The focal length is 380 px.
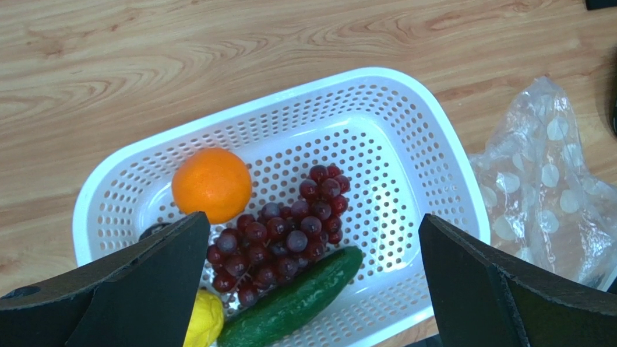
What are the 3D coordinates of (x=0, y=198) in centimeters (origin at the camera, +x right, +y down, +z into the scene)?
(-32.3, 2.6, 39.9)

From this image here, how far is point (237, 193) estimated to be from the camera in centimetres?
35.9

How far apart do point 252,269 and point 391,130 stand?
221mm

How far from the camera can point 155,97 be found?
43.3cm

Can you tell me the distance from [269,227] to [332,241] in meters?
0.08

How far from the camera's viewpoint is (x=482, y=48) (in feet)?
1.60

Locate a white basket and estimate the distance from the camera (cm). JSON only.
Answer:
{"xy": [454, 197], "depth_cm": 38.4}

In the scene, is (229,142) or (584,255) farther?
(584,255)

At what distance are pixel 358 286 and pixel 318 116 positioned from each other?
0.19 m

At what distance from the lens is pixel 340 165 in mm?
439

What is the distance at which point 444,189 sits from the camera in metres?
0.40

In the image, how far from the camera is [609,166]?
19.04 inches

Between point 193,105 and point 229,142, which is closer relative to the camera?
point 229,142

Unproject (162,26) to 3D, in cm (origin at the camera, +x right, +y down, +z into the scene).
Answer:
(-17.1, -17.3, 44.6)

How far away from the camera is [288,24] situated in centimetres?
46.3

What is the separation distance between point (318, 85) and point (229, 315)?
25.5 centimetres

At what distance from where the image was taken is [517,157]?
1.447 feet

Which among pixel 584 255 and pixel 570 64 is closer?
pixel 584 255

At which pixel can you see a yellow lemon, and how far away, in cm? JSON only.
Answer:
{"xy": [202, 320], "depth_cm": 34.5}

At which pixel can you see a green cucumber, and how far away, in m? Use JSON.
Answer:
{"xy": [292, 302], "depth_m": 0.370}
